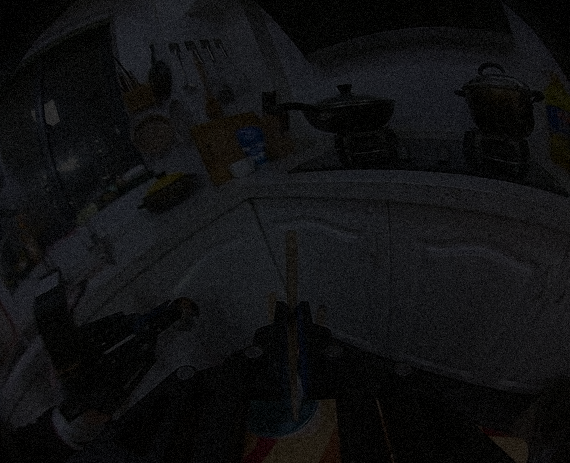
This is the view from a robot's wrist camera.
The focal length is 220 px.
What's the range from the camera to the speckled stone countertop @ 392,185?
~360 millimeters
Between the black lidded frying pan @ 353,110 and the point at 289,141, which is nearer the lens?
the black lidded frying pan @ 353,110
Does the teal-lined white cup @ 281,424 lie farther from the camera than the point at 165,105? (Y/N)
N
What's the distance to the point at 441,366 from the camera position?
~557 millimeters
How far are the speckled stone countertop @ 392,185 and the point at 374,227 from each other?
~129 millimeters
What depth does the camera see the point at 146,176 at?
~893 millimeters
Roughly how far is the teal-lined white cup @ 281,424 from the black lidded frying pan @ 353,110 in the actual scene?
~694 millimeters
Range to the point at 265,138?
~885 millimeters
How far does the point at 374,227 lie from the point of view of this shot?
~469 millimeters
